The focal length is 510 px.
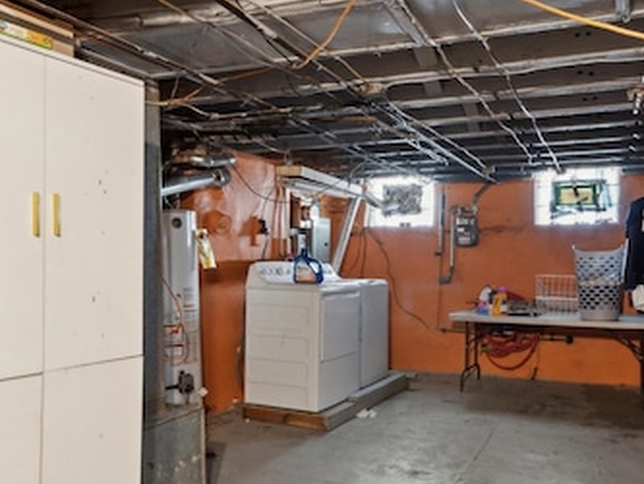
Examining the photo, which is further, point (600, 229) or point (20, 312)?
point (600, 229)

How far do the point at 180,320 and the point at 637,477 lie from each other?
302cm

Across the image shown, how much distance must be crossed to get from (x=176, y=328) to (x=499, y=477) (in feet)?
7.26

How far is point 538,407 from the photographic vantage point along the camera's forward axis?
434cm

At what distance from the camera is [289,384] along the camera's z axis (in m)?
4.32

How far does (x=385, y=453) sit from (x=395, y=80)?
2512mm

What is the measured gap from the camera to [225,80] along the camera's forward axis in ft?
9.86

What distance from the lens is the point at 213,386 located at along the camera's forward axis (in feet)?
15.2

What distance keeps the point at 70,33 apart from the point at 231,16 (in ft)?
2.18

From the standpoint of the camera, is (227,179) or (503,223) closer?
(227,179)

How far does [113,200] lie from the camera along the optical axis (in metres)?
1.84

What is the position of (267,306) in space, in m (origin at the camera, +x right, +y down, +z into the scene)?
(-0.41, 0.55, 4.46)

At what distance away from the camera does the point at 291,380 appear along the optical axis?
431 centimetres

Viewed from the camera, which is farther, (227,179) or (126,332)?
(227,179)

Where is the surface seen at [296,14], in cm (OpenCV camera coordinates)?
(-7, -87, 201)

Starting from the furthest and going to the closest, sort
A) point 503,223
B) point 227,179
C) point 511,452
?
1. point 503,223
2. point 227,179
3. point 511,452

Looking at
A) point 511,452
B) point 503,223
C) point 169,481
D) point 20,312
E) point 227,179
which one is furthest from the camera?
point 503,223

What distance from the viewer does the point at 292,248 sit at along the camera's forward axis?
5529 mm

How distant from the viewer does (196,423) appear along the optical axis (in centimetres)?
281

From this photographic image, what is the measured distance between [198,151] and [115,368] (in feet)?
8.14

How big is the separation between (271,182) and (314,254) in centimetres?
94

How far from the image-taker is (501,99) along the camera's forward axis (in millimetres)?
2878

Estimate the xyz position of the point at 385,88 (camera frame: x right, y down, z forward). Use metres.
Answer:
(0.37, -0.83, 2.74)
